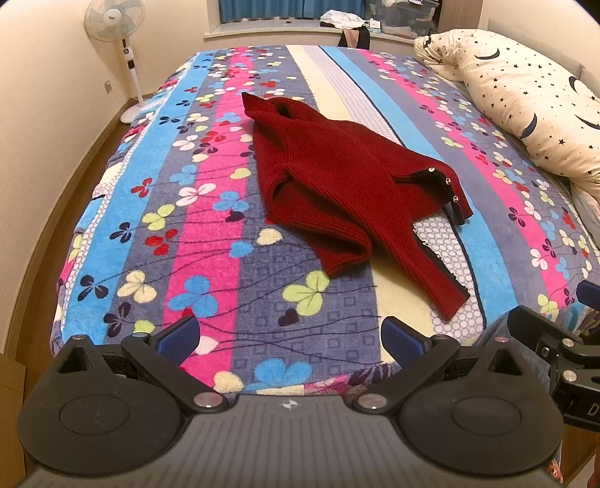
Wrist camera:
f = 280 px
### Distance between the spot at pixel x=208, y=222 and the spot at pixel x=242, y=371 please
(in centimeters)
About 27.5 centimetres, straight-line.

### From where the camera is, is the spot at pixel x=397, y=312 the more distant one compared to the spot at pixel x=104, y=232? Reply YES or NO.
NO.

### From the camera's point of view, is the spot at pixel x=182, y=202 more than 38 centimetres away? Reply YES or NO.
YES.

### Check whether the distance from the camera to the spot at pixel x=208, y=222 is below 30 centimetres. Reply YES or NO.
NO.

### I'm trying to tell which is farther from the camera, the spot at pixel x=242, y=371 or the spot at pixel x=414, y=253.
Looks like the spot at pixel x=414, y=253.

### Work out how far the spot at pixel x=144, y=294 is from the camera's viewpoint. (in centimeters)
40.4 centimetres from the camera.

